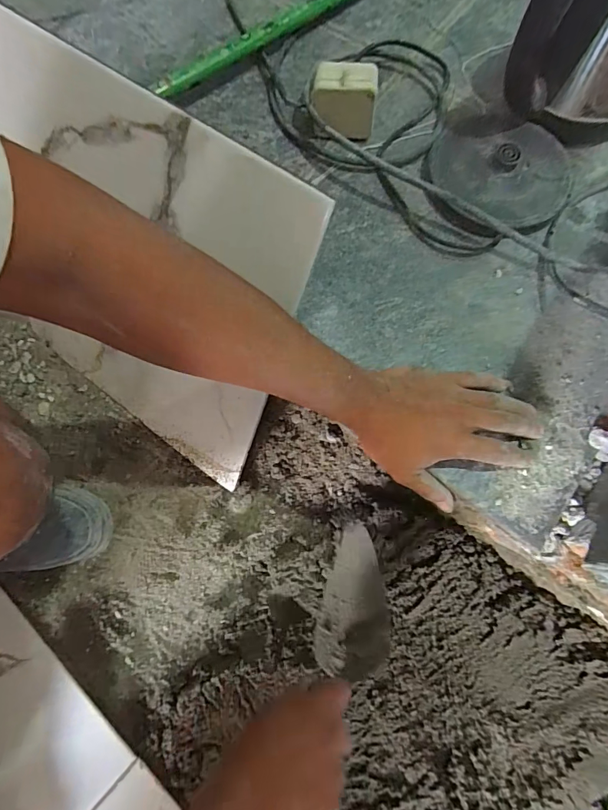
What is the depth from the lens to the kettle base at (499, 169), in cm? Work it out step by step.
Edge pixels: (428, 175), (569, 175)
Actual size across the line of sight ~ 14.9 cm
Size in the image = 569 - 428 = 141 px
Focal length ~ 410 px
Distance = focal length * actual size / size in the image = 410 * 14.9 / 141 = 43.3 cm
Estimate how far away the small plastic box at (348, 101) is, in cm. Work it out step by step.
Edge pixels: (349, 61), (349, 140)
Actual size across the line of sight ~ 8.4 cm
Size in the image = 140 - 61 = 79 px
Distance = focal length * actual size / size in the image = 410 * 8.4 / 79 = 43.6 cm
